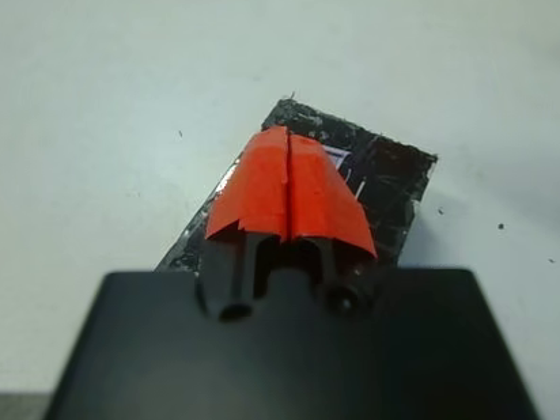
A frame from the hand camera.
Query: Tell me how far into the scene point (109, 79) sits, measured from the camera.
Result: Measured from the camera, point (109, 79) is 17 centimetres away.
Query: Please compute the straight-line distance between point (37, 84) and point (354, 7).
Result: The actual distance between point (37, 84) and point (354, 7) is close to 15 centimetres.
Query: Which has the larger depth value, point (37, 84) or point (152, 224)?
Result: When point (37, 84) and point (152, 224) are compared by camera distance, the farther is point (37, 84).
